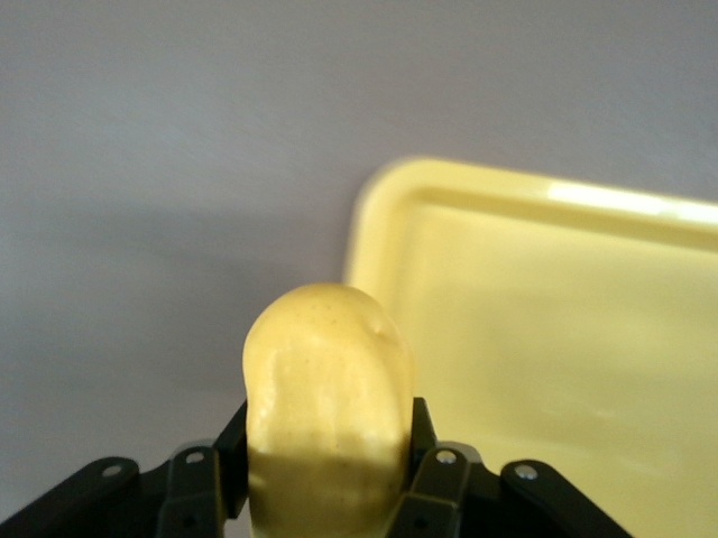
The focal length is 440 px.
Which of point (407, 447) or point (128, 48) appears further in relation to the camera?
point (128, 48)

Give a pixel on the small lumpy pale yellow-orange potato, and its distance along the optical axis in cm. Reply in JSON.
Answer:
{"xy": [328, 409], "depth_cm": 11.8}

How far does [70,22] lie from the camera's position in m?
0.29

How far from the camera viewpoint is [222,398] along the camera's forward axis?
0.30 metres

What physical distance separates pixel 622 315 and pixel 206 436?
0.28 metres

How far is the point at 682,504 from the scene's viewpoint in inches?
10.40

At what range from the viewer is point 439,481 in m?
0.10

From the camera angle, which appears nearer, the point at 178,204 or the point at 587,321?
the point at 587,321

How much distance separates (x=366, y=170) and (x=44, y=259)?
0.797 feet

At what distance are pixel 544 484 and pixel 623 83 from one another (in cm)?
22.5

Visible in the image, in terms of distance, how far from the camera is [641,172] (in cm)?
24.1

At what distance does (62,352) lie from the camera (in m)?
0.32

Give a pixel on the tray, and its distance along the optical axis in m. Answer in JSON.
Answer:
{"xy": [540, 315], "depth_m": 0.259}

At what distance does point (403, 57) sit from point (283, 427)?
219 millimetres

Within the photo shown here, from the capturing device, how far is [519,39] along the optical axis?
239mm

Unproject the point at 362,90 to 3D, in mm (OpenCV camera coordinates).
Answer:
(0, -110, 259)

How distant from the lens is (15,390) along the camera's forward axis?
32.8cm

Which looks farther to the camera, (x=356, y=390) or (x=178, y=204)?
(x=178, y=204)

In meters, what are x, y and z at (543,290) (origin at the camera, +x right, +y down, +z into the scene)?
(0.108, 0.010, 0.257)
